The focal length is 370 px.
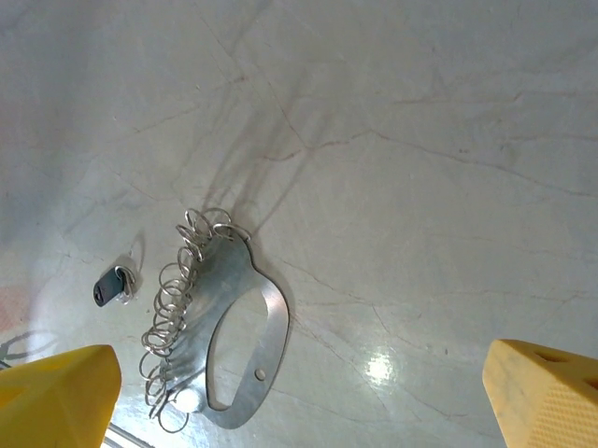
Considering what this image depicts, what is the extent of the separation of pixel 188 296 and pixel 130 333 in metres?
0.082

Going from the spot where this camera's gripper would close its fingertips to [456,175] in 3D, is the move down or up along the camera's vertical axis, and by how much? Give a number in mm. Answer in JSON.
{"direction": "up", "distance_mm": 57}

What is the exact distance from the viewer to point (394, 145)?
6.74 inches

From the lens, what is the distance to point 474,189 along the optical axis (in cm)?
15.7

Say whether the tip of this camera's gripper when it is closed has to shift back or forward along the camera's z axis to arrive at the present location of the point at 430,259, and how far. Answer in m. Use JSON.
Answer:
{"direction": "forward", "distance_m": 0.077}

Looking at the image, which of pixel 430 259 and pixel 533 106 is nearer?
pixel 533 106

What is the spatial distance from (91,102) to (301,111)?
0.187 metres

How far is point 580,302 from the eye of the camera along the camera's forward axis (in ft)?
0.470

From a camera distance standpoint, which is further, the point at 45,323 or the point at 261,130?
the point at 45,323

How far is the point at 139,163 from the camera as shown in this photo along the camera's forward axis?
0.262 metres

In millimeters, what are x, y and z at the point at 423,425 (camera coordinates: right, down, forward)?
(65, 100, 183)

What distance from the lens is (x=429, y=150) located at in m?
0.164

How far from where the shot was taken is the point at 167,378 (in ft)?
0.914

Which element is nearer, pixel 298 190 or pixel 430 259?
pixel 430 259

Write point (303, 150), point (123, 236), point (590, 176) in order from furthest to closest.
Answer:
point (123, 236) > point (303, 150) > point (590, 176)

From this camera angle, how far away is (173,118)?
0.240 m

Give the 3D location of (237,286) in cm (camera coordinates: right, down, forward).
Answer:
(-3.6, 3.8, 23.0)

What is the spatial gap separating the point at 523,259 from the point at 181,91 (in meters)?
0.210

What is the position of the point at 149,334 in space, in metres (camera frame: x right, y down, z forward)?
(-0.107, 0.080, 0.268)

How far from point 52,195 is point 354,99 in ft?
0.954

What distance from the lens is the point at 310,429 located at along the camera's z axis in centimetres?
21.8

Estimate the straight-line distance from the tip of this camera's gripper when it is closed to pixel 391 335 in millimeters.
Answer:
105

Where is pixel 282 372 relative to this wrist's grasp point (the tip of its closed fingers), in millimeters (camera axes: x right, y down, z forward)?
(-9, 55, 130)

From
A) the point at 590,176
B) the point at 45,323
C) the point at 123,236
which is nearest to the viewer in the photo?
the point at 590,176

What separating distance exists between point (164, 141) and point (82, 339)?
0.213m

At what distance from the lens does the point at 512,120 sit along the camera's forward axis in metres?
0.146

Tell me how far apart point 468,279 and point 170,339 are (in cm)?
21.0
